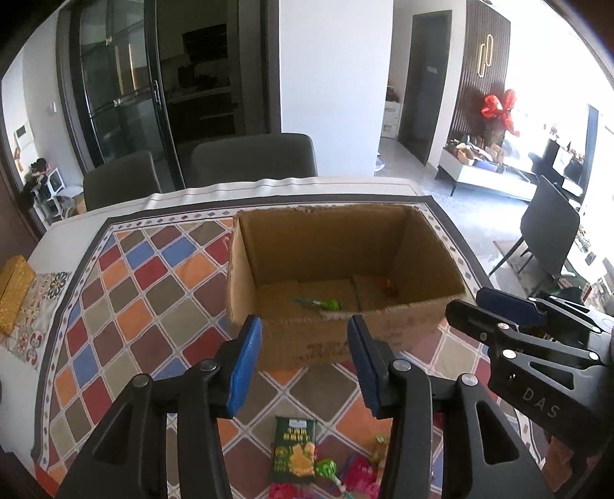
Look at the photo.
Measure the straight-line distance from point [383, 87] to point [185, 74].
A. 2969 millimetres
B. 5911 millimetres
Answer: A
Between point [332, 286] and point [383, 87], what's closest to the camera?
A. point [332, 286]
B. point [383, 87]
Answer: A
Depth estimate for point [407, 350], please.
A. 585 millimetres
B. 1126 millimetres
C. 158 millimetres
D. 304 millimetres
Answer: D
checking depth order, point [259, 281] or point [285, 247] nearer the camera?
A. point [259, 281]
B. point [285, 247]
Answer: B
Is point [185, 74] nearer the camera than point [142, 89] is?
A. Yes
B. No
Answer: B
